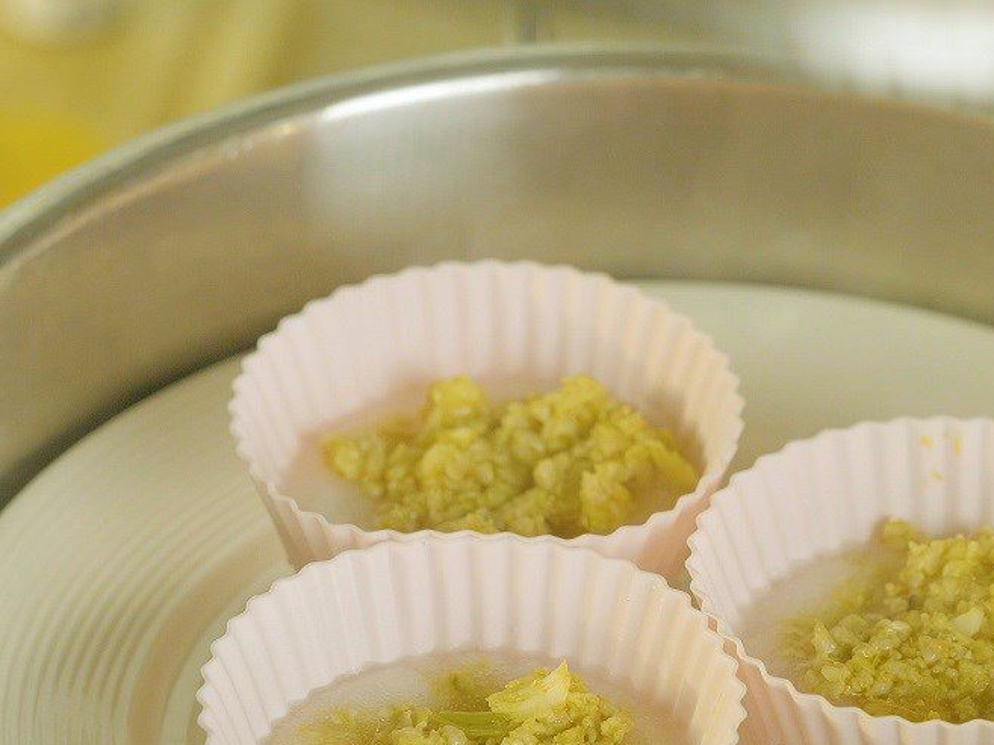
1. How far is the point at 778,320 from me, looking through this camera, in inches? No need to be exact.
The point at 778,320 sits 15in from the camera.
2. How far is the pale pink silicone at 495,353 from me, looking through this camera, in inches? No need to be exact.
The pale pink silicone at 495,353 sits 15in from the camera.
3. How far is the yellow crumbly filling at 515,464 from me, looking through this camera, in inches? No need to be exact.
The yellow crumbly filling at 515,464 sits 14in from the camera.
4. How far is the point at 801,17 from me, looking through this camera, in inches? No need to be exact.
The point at 801,17 sits 10in from the camera.
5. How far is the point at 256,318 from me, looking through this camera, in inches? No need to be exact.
The point at 256,318 sits 15in from the camera.
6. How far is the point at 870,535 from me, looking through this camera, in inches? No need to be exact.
The point at 870,535 sits 13in from the camera.
